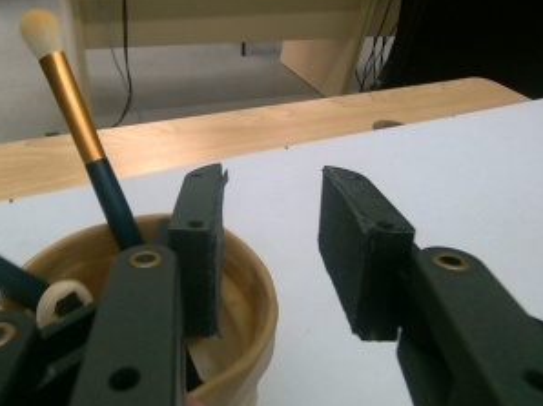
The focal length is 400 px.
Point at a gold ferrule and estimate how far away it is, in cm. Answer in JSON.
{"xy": [55, 64], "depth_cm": 11.8}
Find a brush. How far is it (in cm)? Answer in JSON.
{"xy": [40, 35], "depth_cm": 11.7}
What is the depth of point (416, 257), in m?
0.073
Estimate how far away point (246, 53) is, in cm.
235.8
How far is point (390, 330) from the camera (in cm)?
8.2
